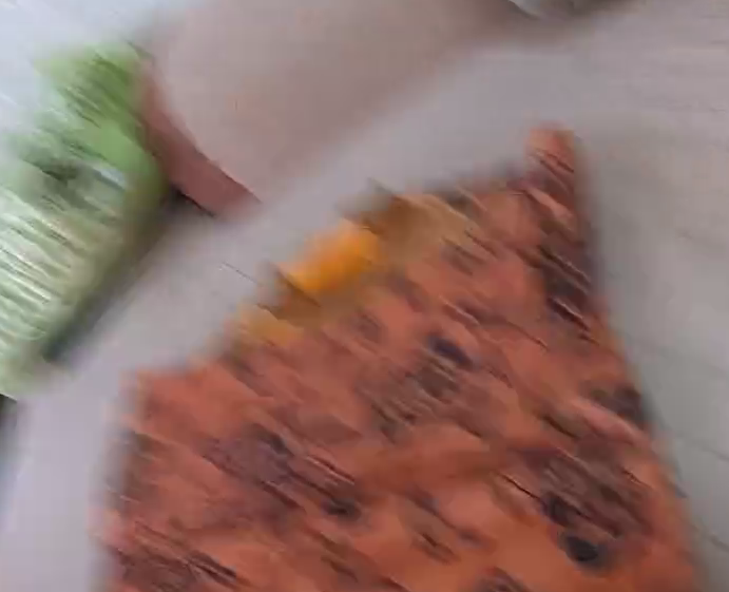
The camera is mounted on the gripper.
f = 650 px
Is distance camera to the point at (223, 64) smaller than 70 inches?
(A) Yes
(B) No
A
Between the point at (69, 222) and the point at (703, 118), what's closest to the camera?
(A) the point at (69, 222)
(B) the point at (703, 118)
B
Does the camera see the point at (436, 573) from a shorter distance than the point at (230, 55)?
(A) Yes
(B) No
A
